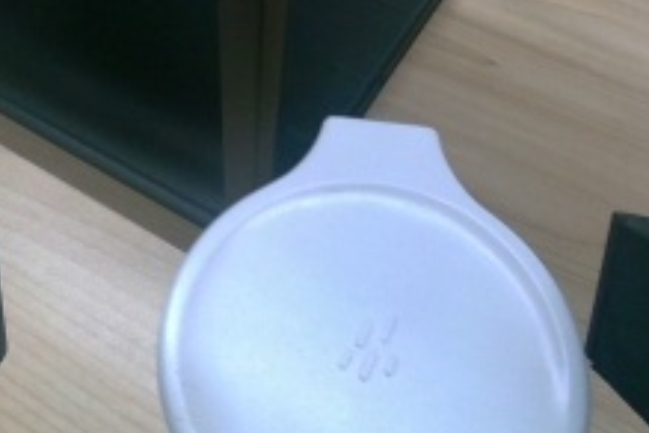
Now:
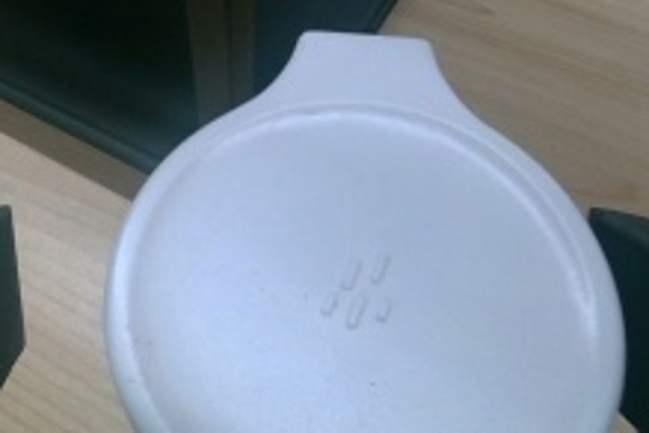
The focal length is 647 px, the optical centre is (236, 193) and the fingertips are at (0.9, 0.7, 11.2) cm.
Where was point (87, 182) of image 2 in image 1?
[110, 213]
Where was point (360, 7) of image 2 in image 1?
[371, 58]
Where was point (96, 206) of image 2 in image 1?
[118, 235]
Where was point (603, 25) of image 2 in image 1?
[601, 80]
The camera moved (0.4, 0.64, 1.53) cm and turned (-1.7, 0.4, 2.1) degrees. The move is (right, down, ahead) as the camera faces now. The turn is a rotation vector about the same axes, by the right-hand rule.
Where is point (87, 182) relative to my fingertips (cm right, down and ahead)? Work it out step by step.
Match in image 1: (110, 213)
Lens distortion: small
With the camera's turn undone = (110, 213) rotated by (1.7, -0.4, -2.1) degrees = (106, 199)
Disparity in x = 106 - 87 = 19 px
Pixels from centre = 106 - 236 = -130 px
Depth = (focal length * move right - pixels from centre * move ahead) / disparity = (647 * 0.4 - (-130) * 1.53) / 19 = (258.8 - (-198.9)) / 19 = 457.7 / 19 = 24.1 cm
Right of the camera = (x - centre x) * depth / focal length = (87 - 236) * 24.1 / 647 = -5.6 cm
Down from the camera = (y - centre y) * depth / focal length = (182 - 193) * 24.1 / 647 = -0.4 cm
Offset = (right, down, depth) - fingertips = (-5.6, -0.4, 24.1) - (0.9, 0.7, 11.2) = (-6.5, -1.1, 12.9) cm
If I closed now, would that point be between the fingertips? no
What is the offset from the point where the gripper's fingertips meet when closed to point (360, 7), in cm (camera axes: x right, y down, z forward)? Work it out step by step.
Match in image 1: (371, 58)
Lens distortion: small
With the camera's turn undone = (371, 58) rotated by (1.7, -0.4, -2.1) degrees = (362, 33)
Disparity in y = 33 - 7 = 26 px
Pixels from centre = 33 - 193 = -160 px
Depth = (focal length * move down - pixels from centre * move ahead) / disparity = (647 * 0.64 - (-160) * 1.53) / 26 = (414.08 - (-244.8)) / 26 = 658.88 / 26 = 25.3 cm
Right of the camera = (x - centre x) * depth / focal length = (360 - 236) * 25.3 / 647 = 4.8 cm
Down from the camera = (y - centre y) * depth / focal length = (7 - 193) * 25.3 / 647 = -7.3 cm
Offset = (right, down, depth) - fingertips = (4.8, -7.3, 25.3) - (0.9, 0.7, 11.2) = (3.9, -8.0, 14.1) cm
If I closed now, would that point be between the fingertips? no
